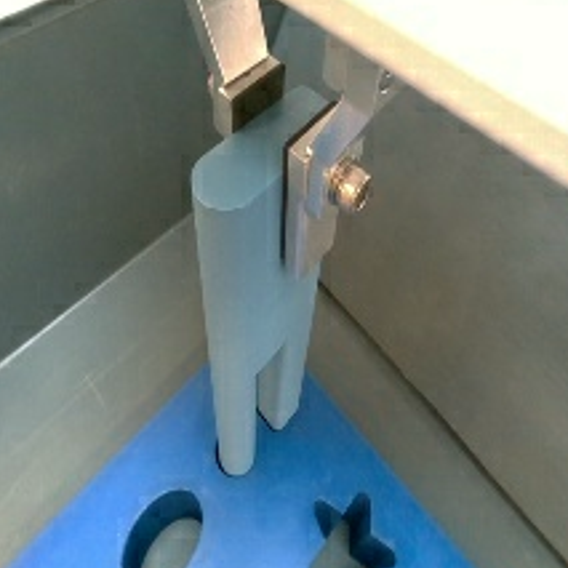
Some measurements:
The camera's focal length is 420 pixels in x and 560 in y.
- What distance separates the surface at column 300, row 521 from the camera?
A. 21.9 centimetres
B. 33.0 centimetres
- A
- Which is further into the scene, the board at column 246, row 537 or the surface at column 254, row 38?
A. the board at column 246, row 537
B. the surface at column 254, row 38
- A
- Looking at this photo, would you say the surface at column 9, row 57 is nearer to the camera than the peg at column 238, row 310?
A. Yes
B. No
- B
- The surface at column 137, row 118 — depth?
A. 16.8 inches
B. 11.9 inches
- B
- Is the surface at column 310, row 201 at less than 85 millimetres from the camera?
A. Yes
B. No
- B
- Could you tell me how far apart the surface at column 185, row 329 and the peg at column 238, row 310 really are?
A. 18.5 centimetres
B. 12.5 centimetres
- A
